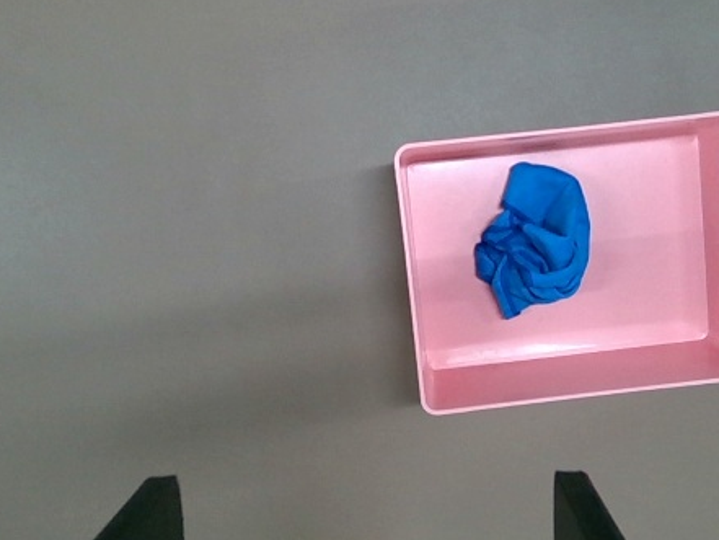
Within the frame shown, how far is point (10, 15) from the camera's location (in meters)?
0.63

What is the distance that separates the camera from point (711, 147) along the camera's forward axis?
578 millimetres

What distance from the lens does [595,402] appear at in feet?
2.13

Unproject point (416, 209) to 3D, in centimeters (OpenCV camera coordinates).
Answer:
(5.8, -6.1, 63.0)

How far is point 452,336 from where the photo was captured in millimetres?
648

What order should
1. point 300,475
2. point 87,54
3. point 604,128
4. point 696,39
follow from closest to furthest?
point 604,128 → point 696,39 → point 87,54 → point 300,475

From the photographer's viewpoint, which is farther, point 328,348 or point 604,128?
point 328,348

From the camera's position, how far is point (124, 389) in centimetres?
68.0

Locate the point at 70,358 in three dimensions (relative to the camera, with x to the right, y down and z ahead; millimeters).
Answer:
(-298, 91, 679)

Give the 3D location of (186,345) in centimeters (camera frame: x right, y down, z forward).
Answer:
(-17.7, 7.7, 66.9)

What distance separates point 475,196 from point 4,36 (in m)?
0.49

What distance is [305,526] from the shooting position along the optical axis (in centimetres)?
69.1

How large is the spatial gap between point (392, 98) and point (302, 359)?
0.920 ft

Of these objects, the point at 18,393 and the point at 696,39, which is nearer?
the point at 696,39

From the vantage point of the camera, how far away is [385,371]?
659 millimetres

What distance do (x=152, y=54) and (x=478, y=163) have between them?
0.34 metres

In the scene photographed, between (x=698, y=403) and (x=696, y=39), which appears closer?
(x=696, y=39)

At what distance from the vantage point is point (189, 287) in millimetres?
660

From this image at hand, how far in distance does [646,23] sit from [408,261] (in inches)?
13.13

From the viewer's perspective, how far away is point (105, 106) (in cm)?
63.8

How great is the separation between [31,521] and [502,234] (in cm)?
58.7

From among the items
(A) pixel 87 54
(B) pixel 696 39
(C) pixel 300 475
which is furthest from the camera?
(C) pixel 300 475

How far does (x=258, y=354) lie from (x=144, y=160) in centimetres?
22.6
